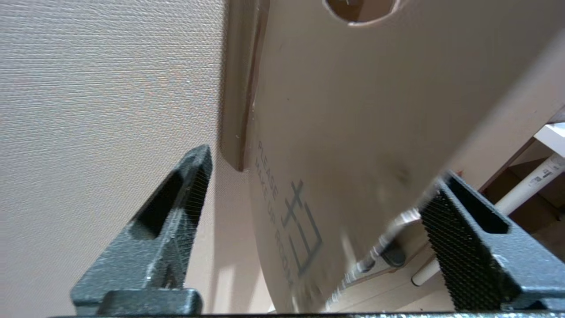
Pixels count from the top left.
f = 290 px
point (114,179) further than 30cm from cam
Answer yes or no. no
point (25,283) further than 10cm from cam
Answer yes or no. yes
point (49,252) further than 9.5cm from cam
Answer yes or no. yes
point (427,268) further than 62cm from cam
Answer yes or no. yes
point (98,197) further than 35cm from cam
Answer yes or no. no
